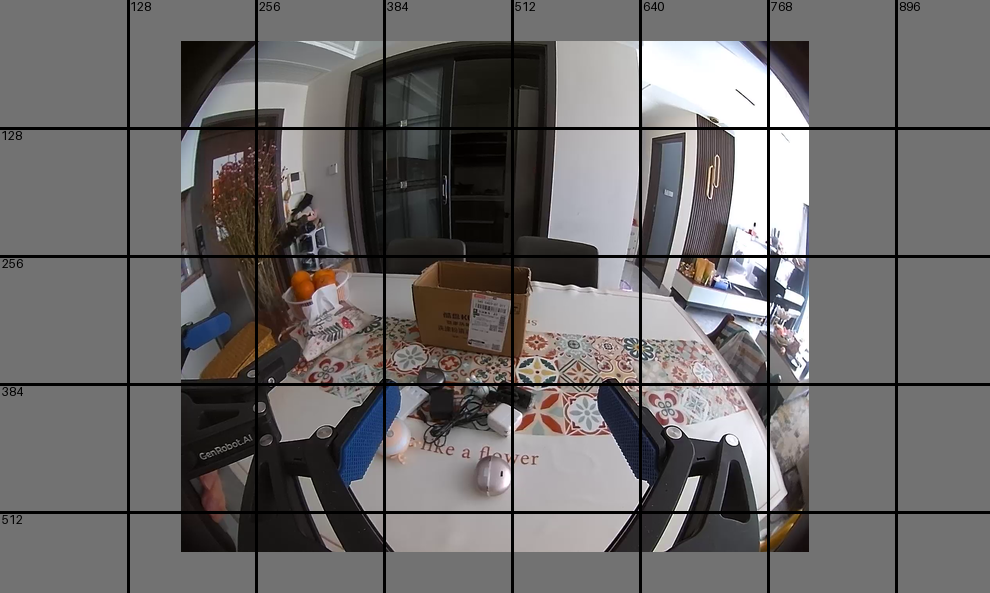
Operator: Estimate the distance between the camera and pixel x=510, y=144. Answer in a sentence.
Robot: It's about 1471 mm away.
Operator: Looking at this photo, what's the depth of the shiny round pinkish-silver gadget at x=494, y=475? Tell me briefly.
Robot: Looks like 272 mm.
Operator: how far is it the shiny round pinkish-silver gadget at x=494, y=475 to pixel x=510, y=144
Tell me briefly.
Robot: About 1877 mm.
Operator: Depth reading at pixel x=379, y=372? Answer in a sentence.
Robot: I'd say 464 mm.
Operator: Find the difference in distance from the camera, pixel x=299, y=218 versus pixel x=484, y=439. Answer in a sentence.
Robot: I'd say 1057 mm.
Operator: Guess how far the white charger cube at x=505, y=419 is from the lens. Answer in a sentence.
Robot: I'd estimate 356 mm.
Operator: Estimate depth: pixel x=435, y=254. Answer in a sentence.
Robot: Pixel x=435, y=254 sits about 927 mm away.
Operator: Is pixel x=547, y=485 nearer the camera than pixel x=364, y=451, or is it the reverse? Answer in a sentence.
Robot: That would be pixel x=364, y=451.
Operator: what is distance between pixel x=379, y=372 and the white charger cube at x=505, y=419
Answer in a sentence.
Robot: I get 290 mm.
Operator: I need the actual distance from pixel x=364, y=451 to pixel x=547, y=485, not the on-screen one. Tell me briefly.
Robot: About 316 mm apart.
